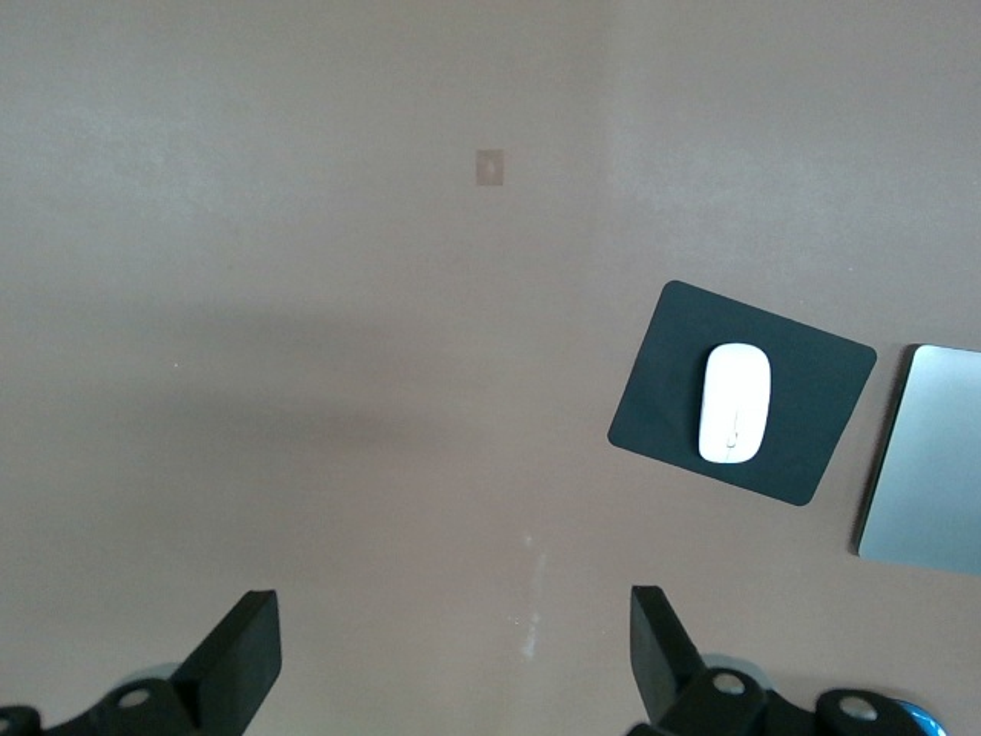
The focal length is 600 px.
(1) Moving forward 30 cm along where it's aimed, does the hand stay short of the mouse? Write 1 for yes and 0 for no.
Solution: 1
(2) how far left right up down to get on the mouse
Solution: Move 22.3 cm right and 3.6 cm up to align with the mouse.
